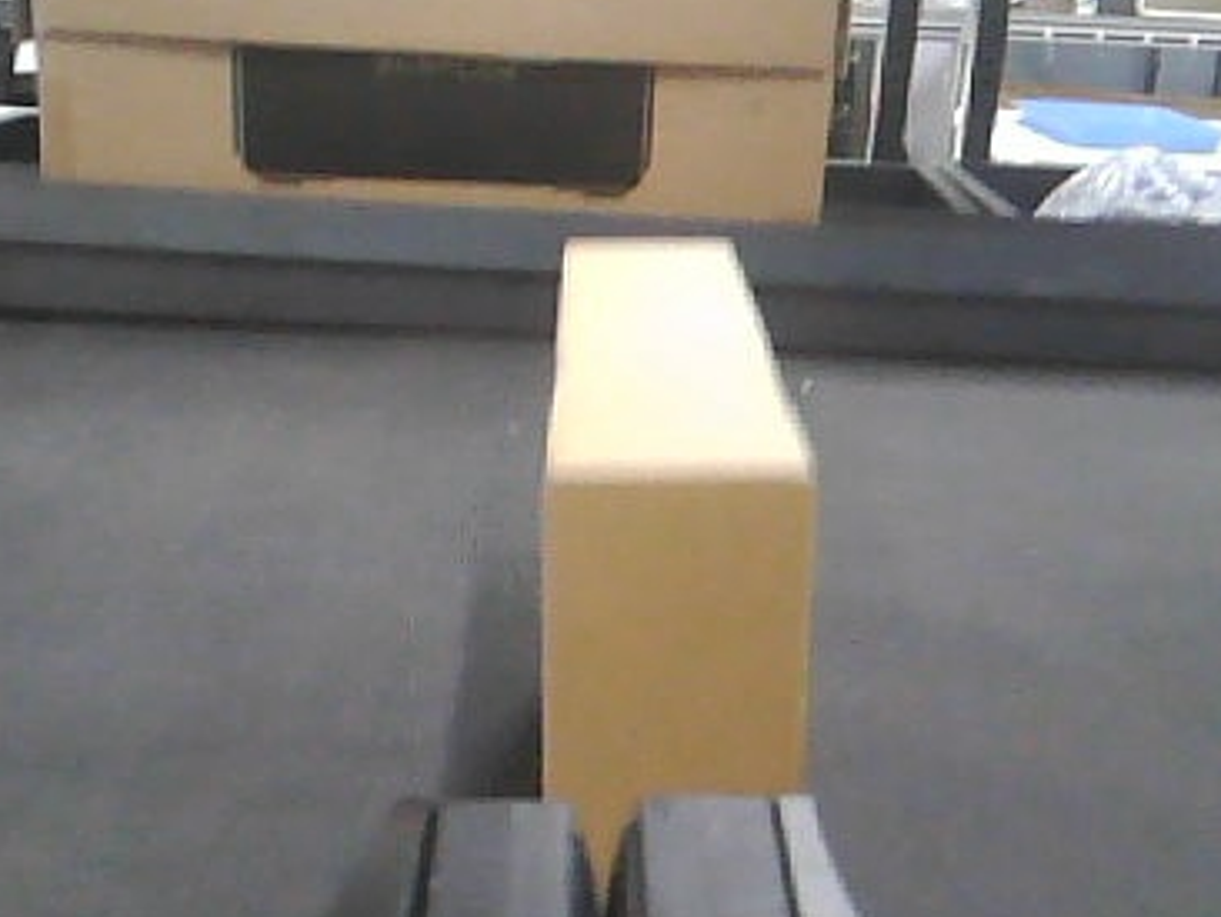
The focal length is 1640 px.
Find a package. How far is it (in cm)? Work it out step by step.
Position in the image: (678, 548)
Endpoints: (542, 563), (812, 563)
Size in pixels = 812 - 542 = 270 px
Real size ≈ 5.4 cm
Distance from the camera = focal length * real size / size in pixels = 1640 * 5.4 / 270 = 32.8 cm
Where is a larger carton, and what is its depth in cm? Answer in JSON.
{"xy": [428, 11], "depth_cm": 96.2}
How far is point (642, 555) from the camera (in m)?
0.33
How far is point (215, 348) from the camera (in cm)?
94.9
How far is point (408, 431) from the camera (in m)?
0.82
